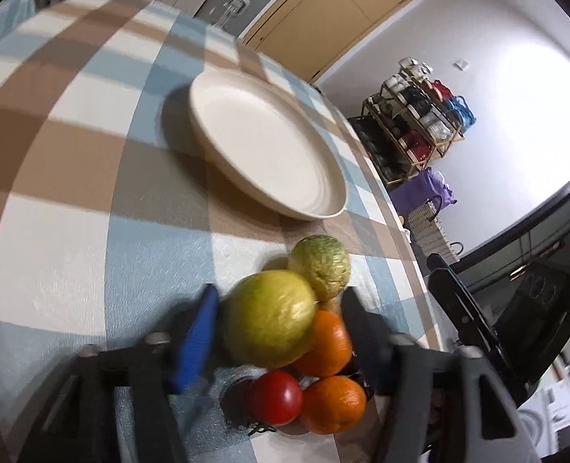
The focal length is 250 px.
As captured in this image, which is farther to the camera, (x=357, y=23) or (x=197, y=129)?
(x=357, y=23)

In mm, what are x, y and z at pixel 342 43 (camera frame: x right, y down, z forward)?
(632, -2029, 2099)

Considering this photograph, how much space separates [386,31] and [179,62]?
2847 millimetres

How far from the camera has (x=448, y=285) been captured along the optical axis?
0.744 ft

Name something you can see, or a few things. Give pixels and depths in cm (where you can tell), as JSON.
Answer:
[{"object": "tomato", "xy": [276, 397], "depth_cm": 10.2}, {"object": "checked desk", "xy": [62, 230]}, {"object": "plate", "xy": [262, 149], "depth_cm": 24.7}, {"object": "bumpy green fruit", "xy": [321, 266], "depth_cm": 16.8}, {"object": "big yellow-green citrus", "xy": [271, 323], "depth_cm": 10.4}]

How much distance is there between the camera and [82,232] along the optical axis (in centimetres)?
9.8

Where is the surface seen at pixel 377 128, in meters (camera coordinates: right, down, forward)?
(0.737, -0.810, 1.762)

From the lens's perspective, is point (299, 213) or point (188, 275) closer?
point (188, 275)

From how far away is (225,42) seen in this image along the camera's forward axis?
1.203ft

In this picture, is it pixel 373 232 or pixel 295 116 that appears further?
pixel 373 232

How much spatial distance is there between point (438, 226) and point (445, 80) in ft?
4.714

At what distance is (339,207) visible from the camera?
267 millimetres

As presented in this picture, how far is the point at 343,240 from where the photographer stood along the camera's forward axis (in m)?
0.279

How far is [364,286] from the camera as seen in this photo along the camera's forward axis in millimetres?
263

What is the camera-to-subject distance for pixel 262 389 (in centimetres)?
10.6

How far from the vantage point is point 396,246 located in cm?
40.7

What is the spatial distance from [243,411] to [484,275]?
2703mm

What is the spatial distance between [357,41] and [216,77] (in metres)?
2.816
